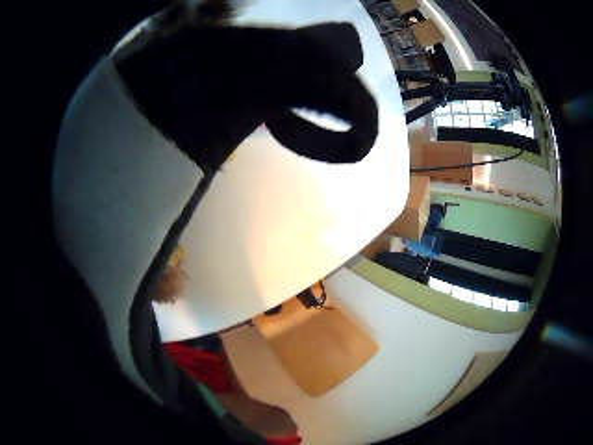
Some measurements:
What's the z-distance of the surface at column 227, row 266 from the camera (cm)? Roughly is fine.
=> 9 centimetres, roughly.
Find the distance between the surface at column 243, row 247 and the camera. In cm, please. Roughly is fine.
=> 9 centimetres.
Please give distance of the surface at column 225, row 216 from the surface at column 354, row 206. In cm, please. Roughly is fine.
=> Somewhere around 13 centimetres.
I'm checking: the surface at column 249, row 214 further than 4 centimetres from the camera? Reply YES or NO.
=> YES
